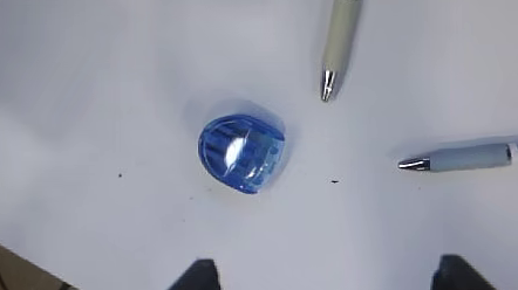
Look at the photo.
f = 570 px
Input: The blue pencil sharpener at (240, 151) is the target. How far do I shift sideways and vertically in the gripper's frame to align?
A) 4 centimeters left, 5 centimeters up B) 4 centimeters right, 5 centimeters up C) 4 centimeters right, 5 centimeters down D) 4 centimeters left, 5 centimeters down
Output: D
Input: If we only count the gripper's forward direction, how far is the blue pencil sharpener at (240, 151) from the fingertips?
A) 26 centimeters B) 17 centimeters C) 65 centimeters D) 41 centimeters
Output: B
